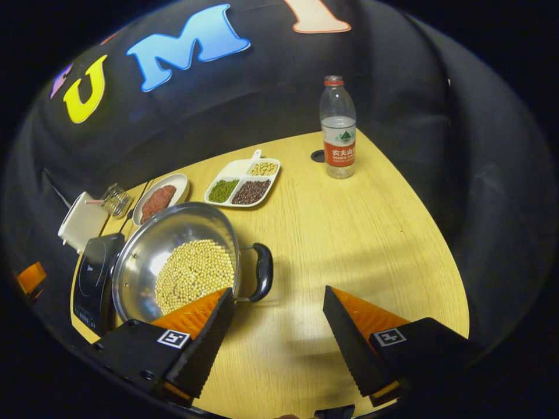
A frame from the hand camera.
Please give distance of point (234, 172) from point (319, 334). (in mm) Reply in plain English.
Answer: A string stretched from point (234, 172) to point (319, 334) would measure 424mm.
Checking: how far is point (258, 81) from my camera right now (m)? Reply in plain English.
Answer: Seen from the camera, point (258, 81) lies at a depth of 0.413m.
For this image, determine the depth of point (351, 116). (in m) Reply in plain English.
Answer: Point (351, 116) sits 0.253m from the camera.
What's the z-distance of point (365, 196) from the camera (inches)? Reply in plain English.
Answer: From the lens, point (365, 196) is about 12.3in away.
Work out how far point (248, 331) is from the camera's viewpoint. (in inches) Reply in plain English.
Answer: Relative to the camera, point (248, 331) sits at a depth of 7.9in.
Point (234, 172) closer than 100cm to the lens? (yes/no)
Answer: Yes
